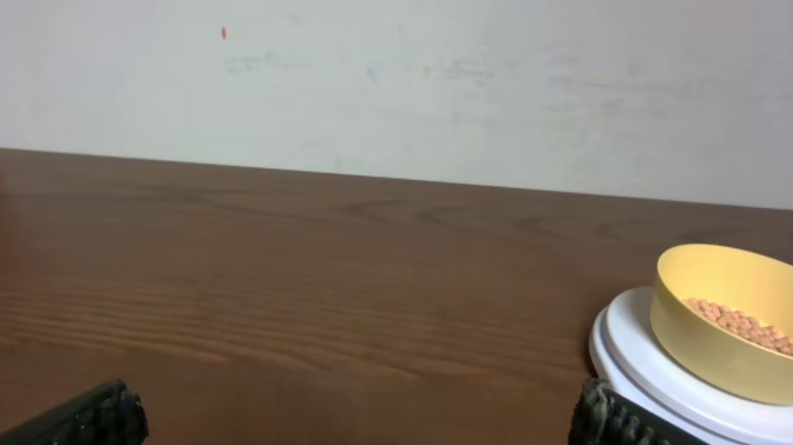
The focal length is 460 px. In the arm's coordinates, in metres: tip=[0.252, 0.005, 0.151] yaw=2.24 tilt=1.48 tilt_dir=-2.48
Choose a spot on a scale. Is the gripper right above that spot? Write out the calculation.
Scale: pixel (675, 385)
Going straight down, the gripper lands: below the picture
Error right in the picture ≈ 0.197 m
Error up in the picture ≈ 0.128 m
Picture right, in the arm's axes = (cos(yaw), sin(yaw)) = (cos(2.24), sin(2.24)) = (-0.620, 0.784)
Picture up, in the arm's axes = (-sin(yaw), cos(yaw)) = (-0.784, -0.620)
Move = error right × picture right + error up × picture up = 0.197 × (-0.620, 0.784) + 0.128 × (-0.784, -0.620) = (-0.222, 0.075) m
New position = tip + move = (0.252, 0.005) + (-0.222, 0.075) = (0.030, 0.080) m
Length of the move = √((-0.222)² + 0.075²) = 0.234 m
Lined up (within 0.02 m)? 0.234 ≥ 0.02, so no
